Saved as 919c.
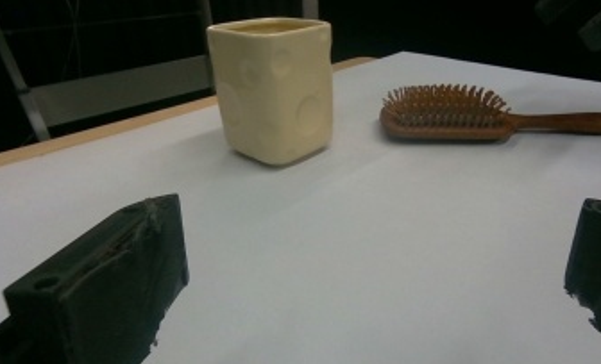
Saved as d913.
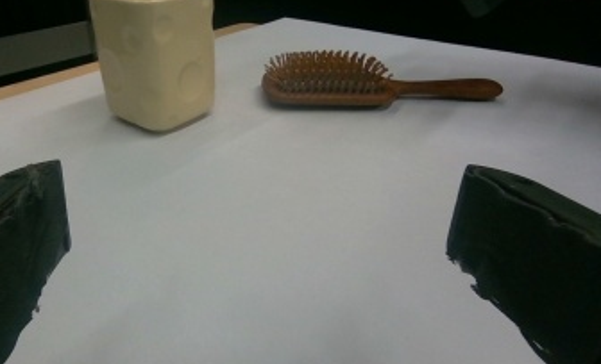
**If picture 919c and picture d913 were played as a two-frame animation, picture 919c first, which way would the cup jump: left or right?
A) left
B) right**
A

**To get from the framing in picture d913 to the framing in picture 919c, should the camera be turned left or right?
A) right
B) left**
B

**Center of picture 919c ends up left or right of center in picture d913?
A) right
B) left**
B

